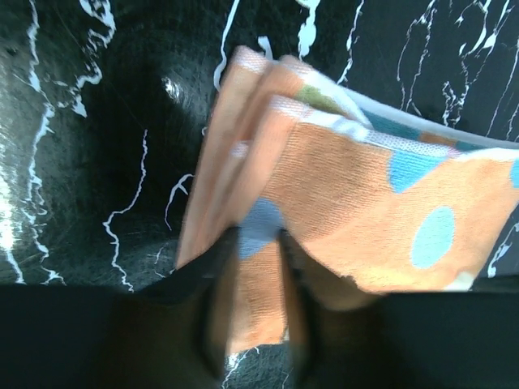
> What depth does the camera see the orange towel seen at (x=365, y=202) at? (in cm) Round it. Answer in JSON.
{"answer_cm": 15}
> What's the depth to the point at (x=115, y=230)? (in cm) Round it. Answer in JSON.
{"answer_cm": 13}
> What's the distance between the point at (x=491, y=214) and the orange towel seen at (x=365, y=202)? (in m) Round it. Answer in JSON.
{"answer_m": 0.14}
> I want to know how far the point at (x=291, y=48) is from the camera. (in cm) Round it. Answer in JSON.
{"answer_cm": 13}
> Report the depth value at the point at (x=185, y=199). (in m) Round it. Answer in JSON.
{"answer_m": 0.14}
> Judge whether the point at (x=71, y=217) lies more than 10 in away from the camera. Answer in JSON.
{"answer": false}
